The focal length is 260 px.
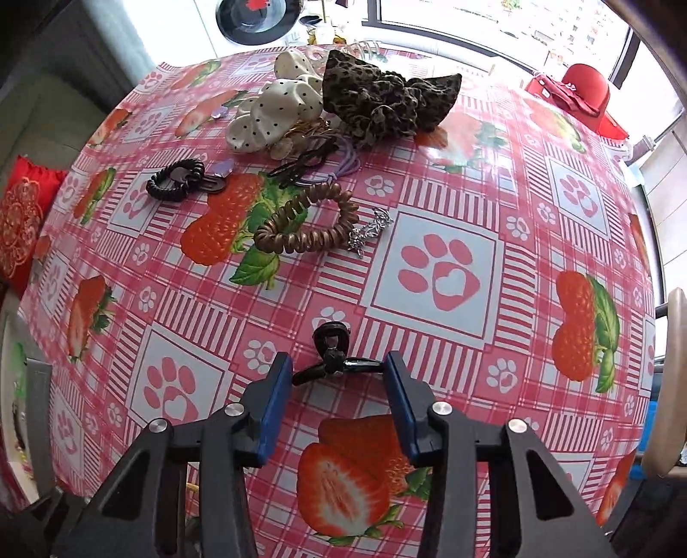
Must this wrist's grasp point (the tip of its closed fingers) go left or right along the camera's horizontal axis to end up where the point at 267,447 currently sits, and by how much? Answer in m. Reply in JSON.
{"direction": "left", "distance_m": 0.022}

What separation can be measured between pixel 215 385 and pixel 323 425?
0.205 ft

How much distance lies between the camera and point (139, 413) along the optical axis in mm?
126

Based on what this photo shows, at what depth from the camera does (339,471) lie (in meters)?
0.111

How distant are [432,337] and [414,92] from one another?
16.6 cm

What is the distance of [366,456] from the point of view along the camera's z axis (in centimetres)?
11.2

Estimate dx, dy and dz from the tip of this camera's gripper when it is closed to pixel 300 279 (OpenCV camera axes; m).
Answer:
(-0.021, -0.044, 0.014)

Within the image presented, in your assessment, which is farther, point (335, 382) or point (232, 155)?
point (232, 155)

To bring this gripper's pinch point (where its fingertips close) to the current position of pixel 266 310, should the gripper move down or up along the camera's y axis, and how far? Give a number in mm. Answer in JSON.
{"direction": "up", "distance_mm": 27}

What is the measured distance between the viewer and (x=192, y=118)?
0.699 ft

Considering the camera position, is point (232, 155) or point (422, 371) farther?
point (232, 155)

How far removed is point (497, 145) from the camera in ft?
0.538

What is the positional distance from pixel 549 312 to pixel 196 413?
0.715 feet

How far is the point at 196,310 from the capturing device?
0.143 m

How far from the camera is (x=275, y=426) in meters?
0.082

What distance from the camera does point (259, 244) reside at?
13.4cm

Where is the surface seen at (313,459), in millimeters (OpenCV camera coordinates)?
(-11, 84, 114)

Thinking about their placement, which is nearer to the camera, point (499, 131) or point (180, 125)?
point (499, 131)

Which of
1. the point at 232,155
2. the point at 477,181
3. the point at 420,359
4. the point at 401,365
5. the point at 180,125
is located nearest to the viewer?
the point at 401,365

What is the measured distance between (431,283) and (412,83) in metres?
0.161

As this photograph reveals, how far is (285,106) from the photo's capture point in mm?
147

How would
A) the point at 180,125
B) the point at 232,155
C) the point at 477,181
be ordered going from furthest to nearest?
the point at 180,125 > the point at 232,155 > the point at 477,181

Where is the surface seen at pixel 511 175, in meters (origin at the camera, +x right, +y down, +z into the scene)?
(0.133, -0.089, 0.154)

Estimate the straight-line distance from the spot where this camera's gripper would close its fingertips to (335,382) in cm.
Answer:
0.9

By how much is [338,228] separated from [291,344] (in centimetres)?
6.5

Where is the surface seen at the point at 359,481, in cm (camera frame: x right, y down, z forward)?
(1.1, 9.5, 10.8)

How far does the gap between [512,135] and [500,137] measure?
0.020 m
